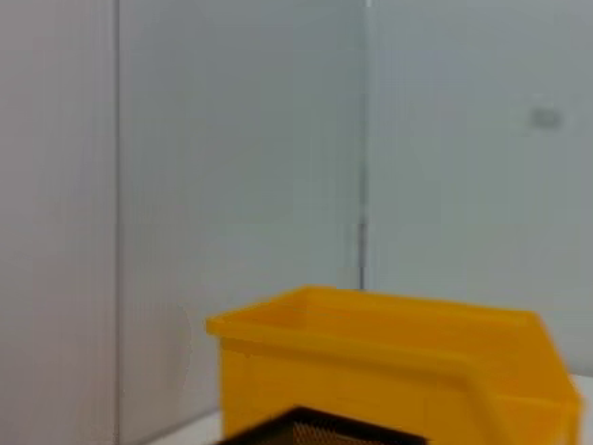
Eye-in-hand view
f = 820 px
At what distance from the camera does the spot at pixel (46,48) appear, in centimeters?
Roughly 53.9 cm.
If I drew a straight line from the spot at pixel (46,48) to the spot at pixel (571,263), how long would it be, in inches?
It comes to 22.8 in.
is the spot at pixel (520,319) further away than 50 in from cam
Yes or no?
no
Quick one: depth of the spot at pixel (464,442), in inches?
18.5 in or so.
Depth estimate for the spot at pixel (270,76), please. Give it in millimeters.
Its depth is about 775 mm.
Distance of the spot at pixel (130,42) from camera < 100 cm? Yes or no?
yes
